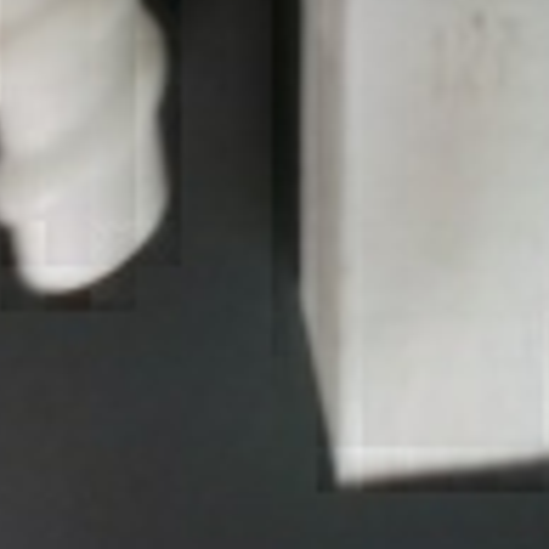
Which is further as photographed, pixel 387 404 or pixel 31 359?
pixel 31 359

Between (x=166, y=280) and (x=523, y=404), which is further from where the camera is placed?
(x=166, y=280)

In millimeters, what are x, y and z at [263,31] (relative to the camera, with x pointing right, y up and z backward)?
(-2, 20, -133)

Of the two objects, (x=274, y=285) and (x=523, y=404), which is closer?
(x=523, y=404)

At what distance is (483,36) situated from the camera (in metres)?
0.108

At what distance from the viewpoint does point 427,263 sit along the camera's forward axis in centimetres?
11.3

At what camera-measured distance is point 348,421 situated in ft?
0.383

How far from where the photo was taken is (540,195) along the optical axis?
0.113m

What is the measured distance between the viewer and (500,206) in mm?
113

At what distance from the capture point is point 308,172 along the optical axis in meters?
0.133

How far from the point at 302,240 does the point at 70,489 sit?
0.045m

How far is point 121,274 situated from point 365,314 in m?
0.044

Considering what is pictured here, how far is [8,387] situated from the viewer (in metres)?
0.141

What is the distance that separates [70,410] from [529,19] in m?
0.078

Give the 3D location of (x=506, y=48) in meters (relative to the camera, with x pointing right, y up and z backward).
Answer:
(0.027, 0.015, -0.109)

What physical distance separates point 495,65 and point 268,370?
0.170 ft

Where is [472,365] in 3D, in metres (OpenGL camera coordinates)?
(0.025, -0.006, -0.117)

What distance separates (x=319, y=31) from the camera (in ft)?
0.397

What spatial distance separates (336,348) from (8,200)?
4.4 centimetres

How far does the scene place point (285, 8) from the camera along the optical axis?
13.3cm
